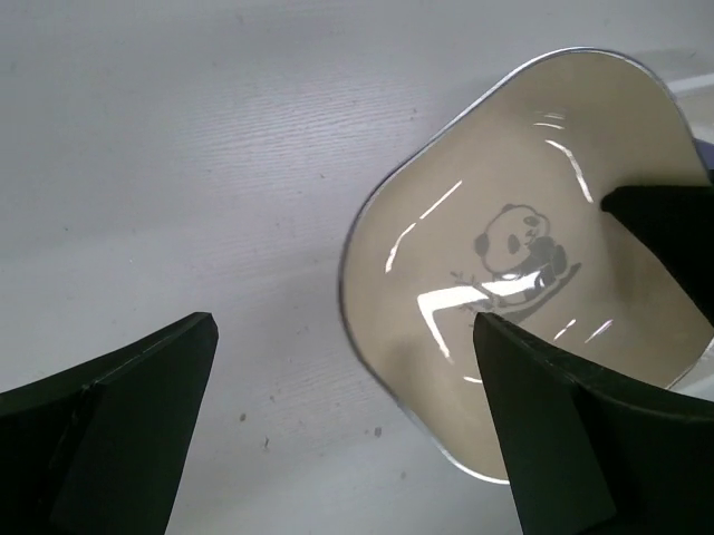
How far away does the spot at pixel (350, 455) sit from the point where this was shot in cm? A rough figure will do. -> 34 cm
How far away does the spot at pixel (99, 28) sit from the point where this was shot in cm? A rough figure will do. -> 27 cm
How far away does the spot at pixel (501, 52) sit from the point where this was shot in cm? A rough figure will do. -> 37 cm
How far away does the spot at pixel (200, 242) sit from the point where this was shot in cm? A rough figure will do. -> 30 cm
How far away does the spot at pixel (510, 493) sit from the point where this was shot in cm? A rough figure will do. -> 40 cm
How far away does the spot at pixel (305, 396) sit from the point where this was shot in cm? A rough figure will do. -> 33 cm
